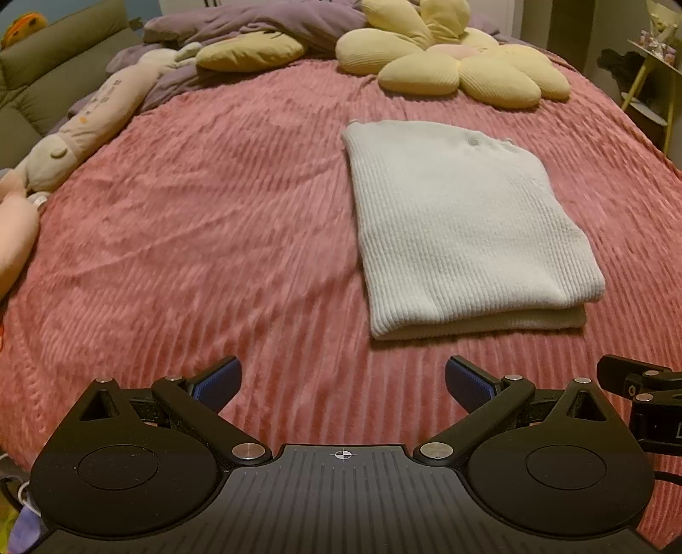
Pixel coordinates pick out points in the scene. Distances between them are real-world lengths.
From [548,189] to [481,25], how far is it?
44.28 inches

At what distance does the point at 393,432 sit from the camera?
19.9cm

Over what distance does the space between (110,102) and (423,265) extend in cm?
84.0

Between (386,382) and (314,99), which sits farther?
(314,99)

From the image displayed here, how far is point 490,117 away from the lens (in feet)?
1.443

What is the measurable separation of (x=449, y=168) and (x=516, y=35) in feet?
7.460

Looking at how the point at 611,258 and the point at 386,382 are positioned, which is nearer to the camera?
the point at 386,382

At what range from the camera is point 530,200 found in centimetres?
25.1

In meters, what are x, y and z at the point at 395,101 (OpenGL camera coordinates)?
(0.094, 0.314, -0.488)

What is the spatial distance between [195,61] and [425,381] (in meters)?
0.931

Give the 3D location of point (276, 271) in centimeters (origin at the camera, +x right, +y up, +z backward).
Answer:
(-6.0, 1.0, -29.0)

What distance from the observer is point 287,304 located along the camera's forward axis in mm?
265

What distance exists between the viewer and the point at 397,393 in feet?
0.706

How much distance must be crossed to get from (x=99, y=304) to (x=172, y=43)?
101.5cm

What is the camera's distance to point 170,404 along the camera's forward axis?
3.01 inches

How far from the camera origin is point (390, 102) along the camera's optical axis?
0.482 metres

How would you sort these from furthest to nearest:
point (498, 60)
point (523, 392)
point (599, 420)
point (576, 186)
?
point (498, 60), point (576, 186), point (523, 392), point (599, 420)

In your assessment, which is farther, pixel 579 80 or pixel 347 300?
pixel 579 80

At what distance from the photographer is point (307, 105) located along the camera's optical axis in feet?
1.702

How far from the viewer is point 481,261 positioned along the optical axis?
0.230 meters

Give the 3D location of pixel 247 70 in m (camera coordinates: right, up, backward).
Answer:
(-0.245, 0.549, -0.672)

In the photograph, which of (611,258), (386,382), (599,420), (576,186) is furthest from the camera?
(576,186)

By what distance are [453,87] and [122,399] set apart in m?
0.618
